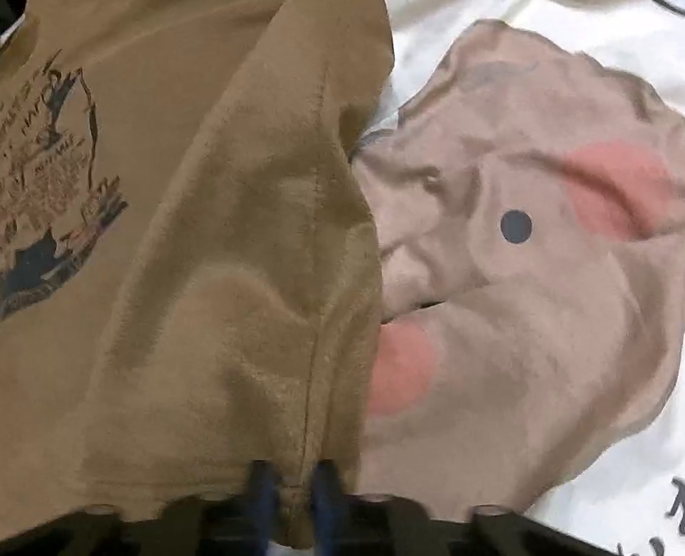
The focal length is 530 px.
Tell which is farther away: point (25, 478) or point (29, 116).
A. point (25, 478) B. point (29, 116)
B. point (29, 116)
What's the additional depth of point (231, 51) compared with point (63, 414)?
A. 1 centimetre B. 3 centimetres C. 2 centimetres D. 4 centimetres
D. 4 centimetres
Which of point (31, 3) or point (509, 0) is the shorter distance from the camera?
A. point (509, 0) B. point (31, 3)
A. point (509, 0)
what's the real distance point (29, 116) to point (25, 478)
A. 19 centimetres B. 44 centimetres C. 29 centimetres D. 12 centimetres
C. 29 centimetres
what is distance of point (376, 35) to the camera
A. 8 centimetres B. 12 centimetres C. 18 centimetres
C. 18 centimetres
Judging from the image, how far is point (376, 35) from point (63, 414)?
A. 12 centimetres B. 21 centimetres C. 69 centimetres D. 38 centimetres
B. 21 centimetres
